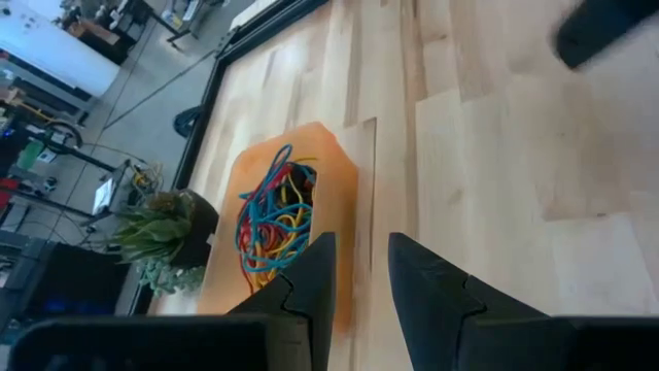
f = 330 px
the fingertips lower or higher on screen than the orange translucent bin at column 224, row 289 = higher
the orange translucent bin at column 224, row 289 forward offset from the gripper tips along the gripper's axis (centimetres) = 16.7
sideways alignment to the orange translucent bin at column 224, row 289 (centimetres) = 11.3 left
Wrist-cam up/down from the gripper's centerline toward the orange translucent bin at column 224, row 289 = down
